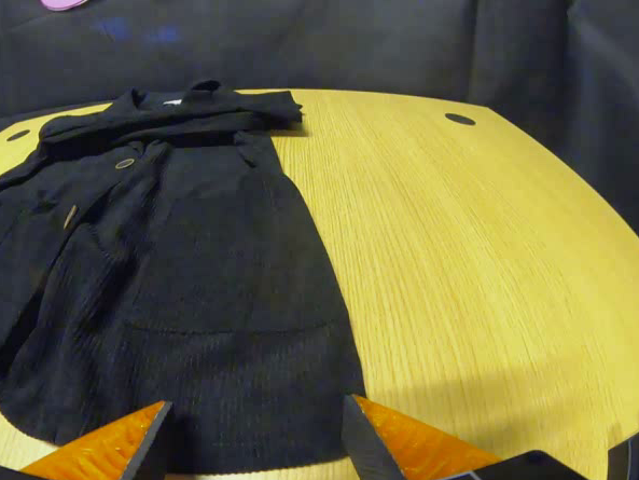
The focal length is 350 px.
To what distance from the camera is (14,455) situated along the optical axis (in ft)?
0.306

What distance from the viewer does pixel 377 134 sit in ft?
1.444

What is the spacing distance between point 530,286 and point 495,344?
0.245 ft

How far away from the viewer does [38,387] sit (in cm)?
12.8

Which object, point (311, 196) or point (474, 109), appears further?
point (474, 109)

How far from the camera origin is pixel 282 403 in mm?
147

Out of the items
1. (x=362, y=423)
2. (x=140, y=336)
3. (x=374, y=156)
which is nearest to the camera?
(x=362, y=423)

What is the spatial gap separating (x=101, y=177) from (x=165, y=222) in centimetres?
12.3

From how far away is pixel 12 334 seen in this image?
0.145 metres

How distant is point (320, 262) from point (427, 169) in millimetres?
204

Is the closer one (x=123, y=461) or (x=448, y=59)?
(x=123, y=461)

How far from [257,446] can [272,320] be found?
77mm

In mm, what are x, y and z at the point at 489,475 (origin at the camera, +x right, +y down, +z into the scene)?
(53, 69, 69)

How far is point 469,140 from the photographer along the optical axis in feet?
1.508

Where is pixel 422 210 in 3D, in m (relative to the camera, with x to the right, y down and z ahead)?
(0.089, -0.030, 0.296)

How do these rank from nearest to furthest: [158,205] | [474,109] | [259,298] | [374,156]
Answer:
1. [259,298]
2. [158,205]
3. [374,156]
4. [474,109]

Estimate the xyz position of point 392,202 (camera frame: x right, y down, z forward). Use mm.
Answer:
(64, -38, 302)

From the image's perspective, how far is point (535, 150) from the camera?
0.478 metres

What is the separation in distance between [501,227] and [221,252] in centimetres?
23.6

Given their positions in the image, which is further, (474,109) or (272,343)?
(474,109)

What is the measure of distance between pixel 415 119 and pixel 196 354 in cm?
50.0

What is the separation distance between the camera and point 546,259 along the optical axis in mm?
257

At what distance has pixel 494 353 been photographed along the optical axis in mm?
181
